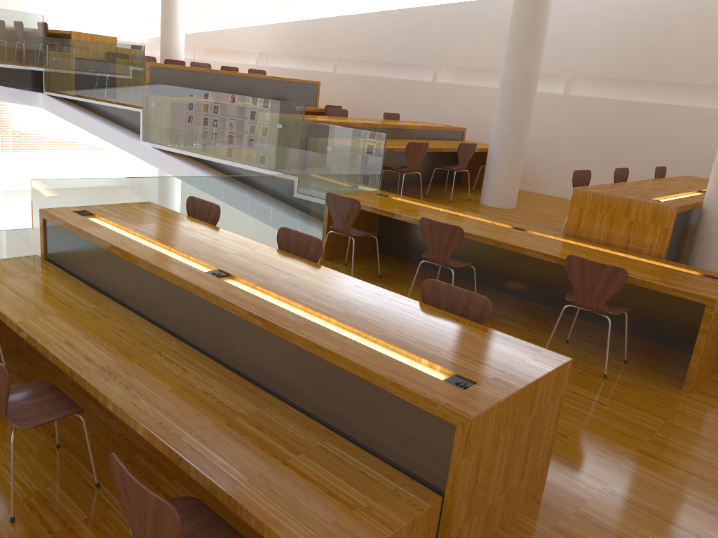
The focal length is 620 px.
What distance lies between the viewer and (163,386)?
8.33ft

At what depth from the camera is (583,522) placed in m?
2.45

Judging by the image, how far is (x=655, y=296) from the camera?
14.7 feet

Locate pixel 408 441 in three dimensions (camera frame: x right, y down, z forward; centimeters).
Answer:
(17, 59, 212)

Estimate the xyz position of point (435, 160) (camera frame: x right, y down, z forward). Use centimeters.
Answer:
(104, -149, 849)

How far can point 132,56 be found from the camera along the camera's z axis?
322 inches

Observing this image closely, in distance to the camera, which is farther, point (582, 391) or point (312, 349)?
point (582, 391)

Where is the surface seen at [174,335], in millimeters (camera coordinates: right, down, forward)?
(-900, 324, 3041)

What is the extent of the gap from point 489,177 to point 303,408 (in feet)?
17.6

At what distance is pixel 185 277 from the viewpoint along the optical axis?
292 centimetres

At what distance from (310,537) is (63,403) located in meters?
1.55

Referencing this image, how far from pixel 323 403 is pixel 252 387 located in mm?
383

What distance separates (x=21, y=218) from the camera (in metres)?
14.6

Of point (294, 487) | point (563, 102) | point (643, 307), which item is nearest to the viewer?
point (294, 487)

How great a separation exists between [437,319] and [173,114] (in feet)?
20.2

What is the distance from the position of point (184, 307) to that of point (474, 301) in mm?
1364

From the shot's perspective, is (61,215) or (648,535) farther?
(61,215)

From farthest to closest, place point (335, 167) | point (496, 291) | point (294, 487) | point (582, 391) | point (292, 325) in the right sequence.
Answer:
point (335, 167)
point (496, 291)
point (582, 391)
point (292, 325)
point (294, 487)

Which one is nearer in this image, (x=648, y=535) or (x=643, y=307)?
(x=648, y=535)

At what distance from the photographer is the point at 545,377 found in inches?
90.7

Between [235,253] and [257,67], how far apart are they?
10.1 meters

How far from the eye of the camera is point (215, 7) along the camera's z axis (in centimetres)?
1333

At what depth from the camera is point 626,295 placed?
4.62 m
